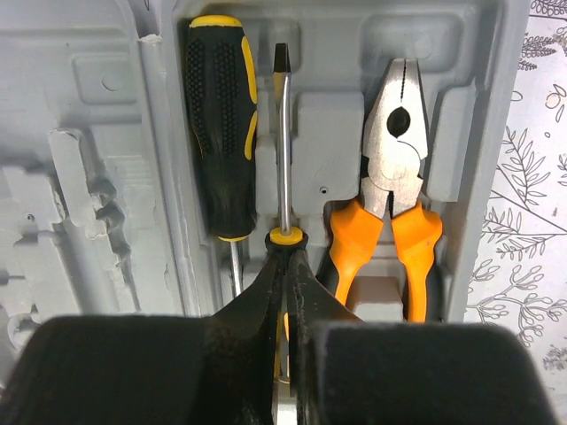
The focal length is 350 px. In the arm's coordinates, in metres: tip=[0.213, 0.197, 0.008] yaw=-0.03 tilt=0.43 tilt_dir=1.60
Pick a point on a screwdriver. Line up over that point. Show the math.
Screwdriver: pixel (221, 95)
Where the gripper would land: (285, 247)
Offset right in the picture ≈ -0.019 m
Offset up in the picture ≈ 0.068 m
Picture right, in the arm's axes = (cos(yaw), sin(yaw)) = (cos(-0.03), sin(-0.03)) = (1.000, -0.030)
Picture up, in the arm's axes = (-sin(yaw), cos(yaw)) = (0.030, 1.000)
Move = offset right × picture right + offset up × picture up = -0.019 × (1.000, -0.030) + 0.068 × (0.030, 1.000) = (-0.017, 0.069) m
Goal = tip + move = (0.213, 0.197) + (-0.017, 0.069) = (0.196, 0.266) m
Distance to move = √((-0.017)² + 0.069²) = 0.071 m
Already lined up (within 0.02 m)? 0.071 ≥ 0.02, so no
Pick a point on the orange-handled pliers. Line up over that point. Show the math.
Orange-handled pliers: pixel (394, 142)
Where the gripper would land: (285, 247)
Offset right in the picture ≈ 0.037 m
Offset up in the picture ≈ 0.053 m
Picture right, in the arm's axes = (cos(yaw), sin(yaw)) = (cos(-0.03), sin(-0.03)) = (1.000, -0.030)
Picture up, in the arm's axes = (-sin(yaw), cos(yaw)) = (0.030, 1.000)
Move = offset right × picture right + offset up × picture up = 0.037 × (1.000, -0.030) + 0.053 × (0.030, 1.000) = (0.039, 0.052) m
Goal = tip + move = (0.213, 0.197) + (0.039, 0.052) = (0.252, 0.249) m
Distance to move = √(0.039² + 0.052²) = 0.065 m
Already lined up (within 0.02 m)? 0.065 ≥ 0.02, so no
